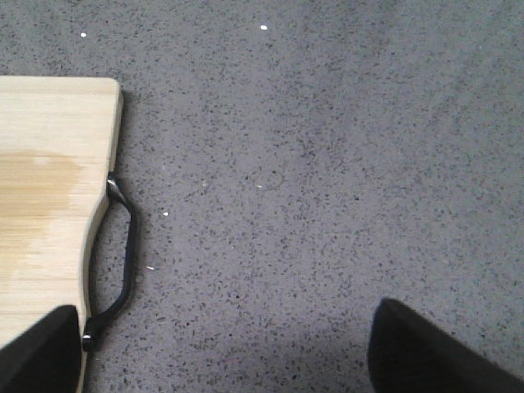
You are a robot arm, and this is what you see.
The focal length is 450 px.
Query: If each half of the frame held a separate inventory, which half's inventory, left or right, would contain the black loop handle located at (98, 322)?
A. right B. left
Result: B. left
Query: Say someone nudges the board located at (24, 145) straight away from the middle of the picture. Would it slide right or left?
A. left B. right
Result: A. left
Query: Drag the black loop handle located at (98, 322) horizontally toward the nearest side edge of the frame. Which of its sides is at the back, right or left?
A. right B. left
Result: A. right
